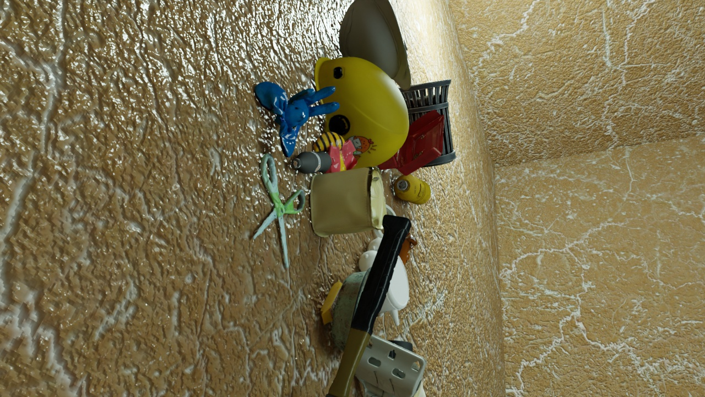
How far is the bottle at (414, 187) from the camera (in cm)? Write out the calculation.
Opposite edges: (393, 188), (430, 188)
Actual size ≈ 9.9 cm
Apparent size = 430 - 393 = 37 px
Focal length ≈ 510 px
Distance from the camera = focal length * actual size / apparent size = 510 * 9.9 / 37 = 136.5 cm
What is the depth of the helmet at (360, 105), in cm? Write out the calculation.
Opposite edges: (361, 58), (361, 167)
Actual size ≈ 21.6 cm
Apparent size = 167 - 58 = 109 px
Distance from the camera = focal length * actual size / apparent size = 510 * 21.6 / 109 = 101.1 cm
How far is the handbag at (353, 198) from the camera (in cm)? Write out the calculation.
Opposite edges: (309, 203), (386, 203)
Actual size ≈ 13.1 cm
Apparent size = 386 - 309 = 77 px
Distance from the camera = focal length * actual size / apparent size = 510 * 13.1 / 77 = 86.8 cm
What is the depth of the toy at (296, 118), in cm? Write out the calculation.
Opposite edges: (259, 103), (339, 103)
Actual size ≈ 12.4 cm
Apparent size = 339 - 259 = 80 px
Distance from the camera = focal length * actual size / apparent size = 510 * 12.4 / 80 = 79.0 cm
